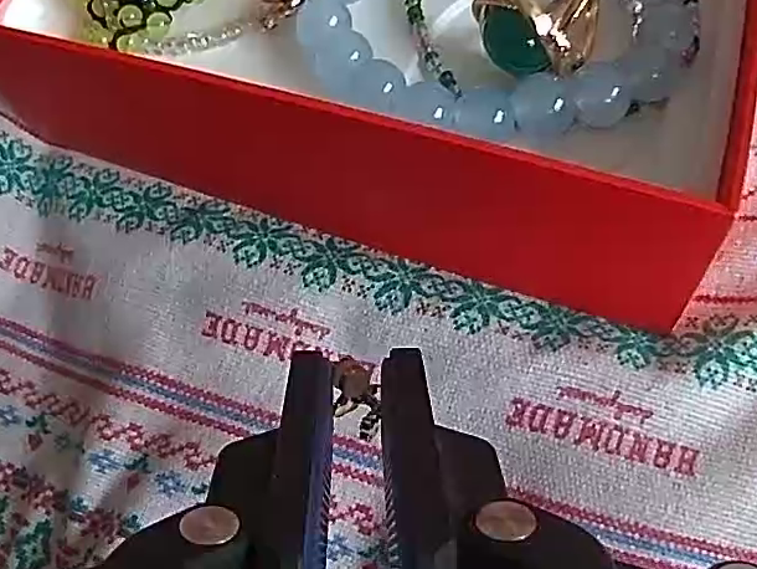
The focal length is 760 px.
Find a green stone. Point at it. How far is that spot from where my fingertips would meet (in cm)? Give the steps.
Where the fingertips would meet: at (367, 391), depth ≈ 12.9 cm
Green stone: at (509, 39), depth ≈ 14.2 cm
Forward = object depth - fingertip depth = 14.2 - 12.9 = 1.3 cm
Right of the fingertips ≈ 2.7 cm
Down from the fingertips ≈ -6.4 cm
Straight-line distance = √(forward² + right² + down²) = √(1.3² + 2.7² + (-6.4)²) = 7.1 cm
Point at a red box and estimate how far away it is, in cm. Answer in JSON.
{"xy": [516, 219], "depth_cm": 13.2}
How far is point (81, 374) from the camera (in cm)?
17.4
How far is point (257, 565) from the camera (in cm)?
7.2
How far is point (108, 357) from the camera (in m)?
0.174
